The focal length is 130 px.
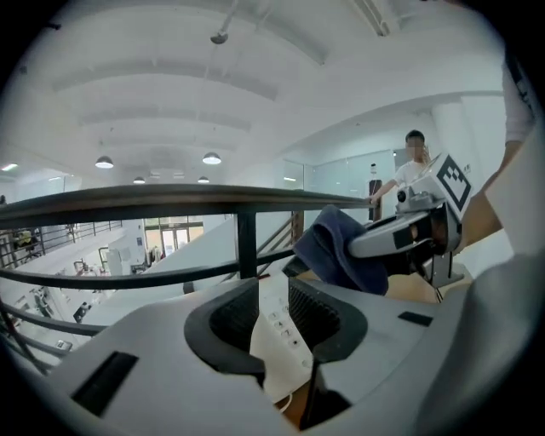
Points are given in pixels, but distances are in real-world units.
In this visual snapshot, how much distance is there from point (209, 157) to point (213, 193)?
443.0 centimetres

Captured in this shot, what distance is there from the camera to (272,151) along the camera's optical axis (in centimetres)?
399.2

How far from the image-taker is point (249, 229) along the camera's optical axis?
401 mm

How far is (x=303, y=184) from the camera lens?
17.316 ft

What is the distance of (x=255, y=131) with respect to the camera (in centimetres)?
447.6

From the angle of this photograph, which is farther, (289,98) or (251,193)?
(289,98)

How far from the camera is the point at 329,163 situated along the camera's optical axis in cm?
472.0

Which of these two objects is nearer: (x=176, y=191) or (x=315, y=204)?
(x=176, y=191)

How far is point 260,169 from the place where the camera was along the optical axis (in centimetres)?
465.8

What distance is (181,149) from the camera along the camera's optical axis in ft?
16.434

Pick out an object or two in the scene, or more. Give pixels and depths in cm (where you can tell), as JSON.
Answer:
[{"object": "person", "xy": [415, 166]}, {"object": "cloth", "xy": [341, 251]}, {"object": "dark metal railing", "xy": [171, 205], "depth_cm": 23.8}]

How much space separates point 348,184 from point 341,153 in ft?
3.897

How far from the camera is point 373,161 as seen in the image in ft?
11.123

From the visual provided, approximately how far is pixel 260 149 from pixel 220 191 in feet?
16.010

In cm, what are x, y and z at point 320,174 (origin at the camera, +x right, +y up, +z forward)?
(195.5, 184.8, 511.7)

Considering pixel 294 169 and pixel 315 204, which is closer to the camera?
pixel 315 204

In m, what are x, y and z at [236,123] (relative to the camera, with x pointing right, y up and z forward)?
(-1.459, 3.650, 4.198)

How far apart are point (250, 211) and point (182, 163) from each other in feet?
27.244
